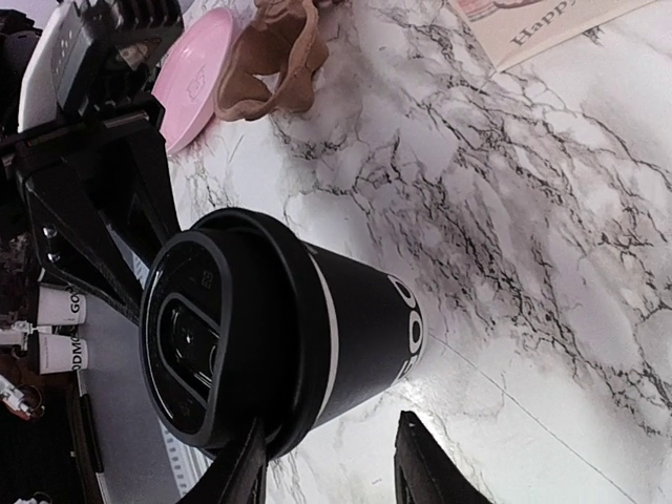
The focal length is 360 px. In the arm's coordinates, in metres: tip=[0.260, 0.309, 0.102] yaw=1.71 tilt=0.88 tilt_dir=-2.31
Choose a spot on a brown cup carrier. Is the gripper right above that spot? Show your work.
Brown cup carrier: pixel (280, 42)
Spot straight below the gripper: (446, 377)
Gap right in the picture ≈ -0.109 m
Gap up in the picture ≈ 0.254 m
Picture right, in the arm's axes = (cos(yaw), sin(yaw)) = (cos(1.71), sin(1.71)) = (-0.139, 0.990)
Picture up, in the arm's axes = (-sin(yaw), cos(yaw)) = (-0.990, -0.139)
Move = gap right × picture right + gap up × picture up = -0.109 × (-0.139, 0.990) + 0.254 × (-0.990, -0.139) = (-0.236, -0.143) m
Goal = tip + move = (0.260, 0.309) + (-0.236, -0.143) = (0.024, 0.166) m
Distance to move = √((-0.236)² + (-0.143)²) = 0.276 m
Lined up (within 0.02 m)? 0.276 ≥ 0.02, so no
